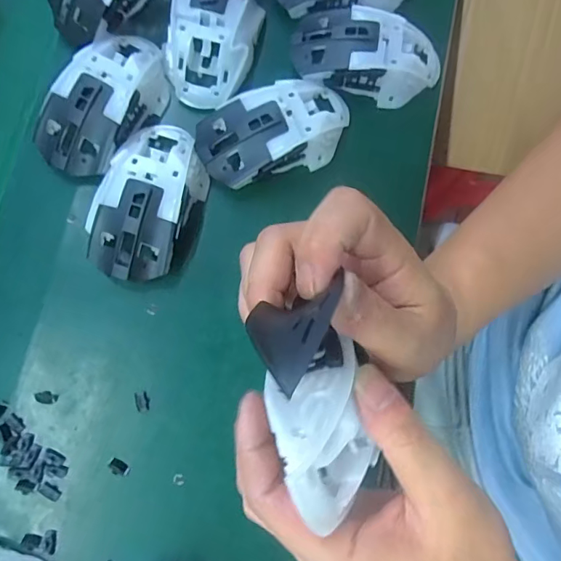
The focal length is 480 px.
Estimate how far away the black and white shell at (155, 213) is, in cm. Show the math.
Edge pixels: (147, 127), (147, 281)
Actual size ≈ 10.5 cm
Size in the image = 281 - 127 = 154 px
Distance = focal length * actual size / size in the image = 480 * 10.5 / 154 = 32.7 cm
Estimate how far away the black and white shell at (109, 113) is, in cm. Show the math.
Edge pixels: (43, 158), (157, 46)
Actual size ≈ 11.3 cm
Size in the image = sqrt((157 - 43)^2 + (158 - 46)^2) = 160 px
Distance = focal length * actual size / size in the image = 480 * 11.3 / 160 = 33.9 cm
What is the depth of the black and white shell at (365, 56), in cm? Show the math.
Edge pixels: (298, 25), (438, 80)
Actual size ≈ 11.5 cm
Size in the image = sqrt((438 - 298)^2 + (80 - 25)^2) = 150 px
Distance = focal length * actual size / size in the image = 480 * 11.5 / 150 = 36.8 cm
